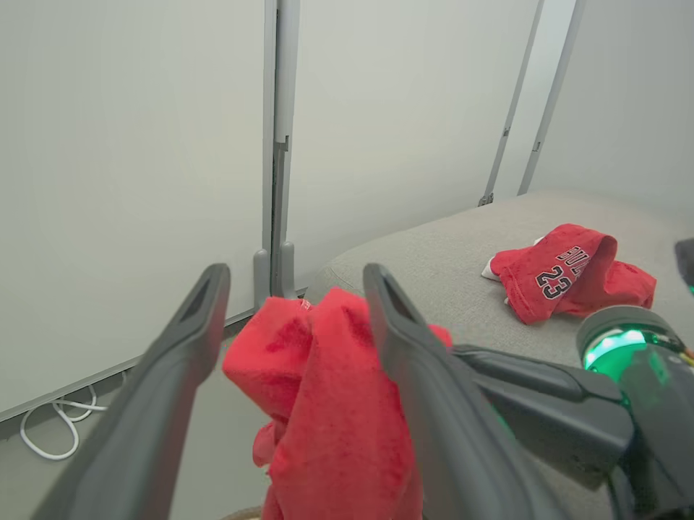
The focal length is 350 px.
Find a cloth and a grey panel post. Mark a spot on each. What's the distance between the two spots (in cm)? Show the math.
Cloth: at (562, 275), depth ≈ 39.9 cm
Grey panel post: at (572, 33), depth ≈ 116.0 cm
Difference in the image plane ≈ 98.9 cm
Depth difference = 116.0 − 39.9 = 76.1 cm
Straight-line distance = √(difference in the image plane² + depth difference²) = √(98.9² + 76.1²) = 124.8 cm
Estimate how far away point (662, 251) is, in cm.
65.3
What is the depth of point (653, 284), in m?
0.40
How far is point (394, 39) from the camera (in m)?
0.85
